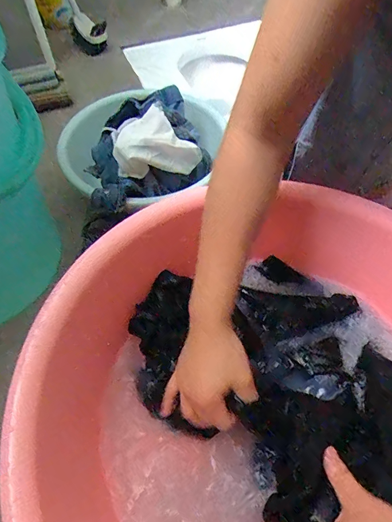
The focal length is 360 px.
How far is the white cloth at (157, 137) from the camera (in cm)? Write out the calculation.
Edge pixels: (112, 153), (202, 153)
Actual span: about 12.9 cm
Apparent span = 202 - 112 = 90 px
Depth = focal length * actual span / apparent span = 360 * 12.9 / 90 = 51.6 cm
